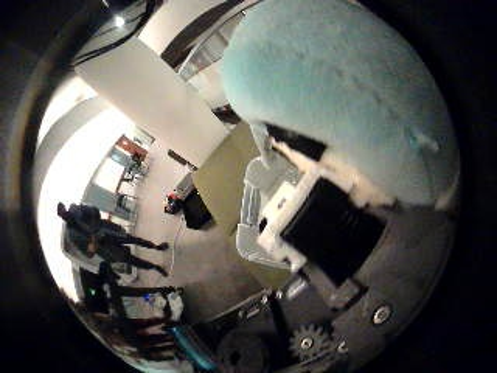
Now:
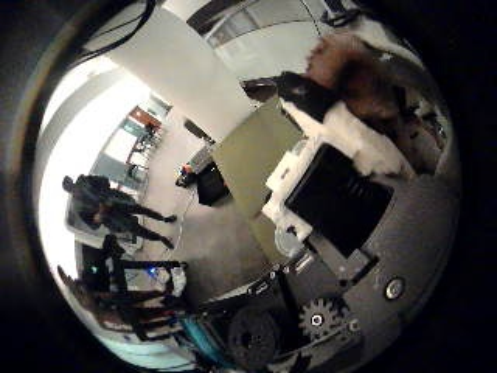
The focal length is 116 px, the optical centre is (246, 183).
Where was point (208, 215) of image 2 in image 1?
[196, 241]
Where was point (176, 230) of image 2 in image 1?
[168, 257]
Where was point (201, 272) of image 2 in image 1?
[196, 297]
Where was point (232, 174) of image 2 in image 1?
[212, 199]
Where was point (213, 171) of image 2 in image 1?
[196, 196]
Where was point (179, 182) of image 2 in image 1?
[167, 209]
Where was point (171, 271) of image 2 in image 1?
[167, 296]
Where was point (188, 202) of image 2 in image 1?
[177, 229]
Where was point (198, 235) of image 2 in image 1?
[189, 261]
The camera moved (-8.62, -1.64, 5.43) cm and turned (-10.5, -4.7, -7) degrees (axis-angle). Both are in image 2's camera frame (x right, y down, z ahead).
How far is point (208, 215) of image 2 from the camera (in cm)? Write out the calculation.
Match in image 1: (196, 241)
Lens distortion: too large to triangulate
Estimated depth ≈ 128.2 cm
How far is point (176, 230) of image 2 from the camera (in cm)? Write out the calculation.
Match in image 1: (168, 257)
Lens distortion: too large to triangulate
Estimated depth ≈ 149.7 cm
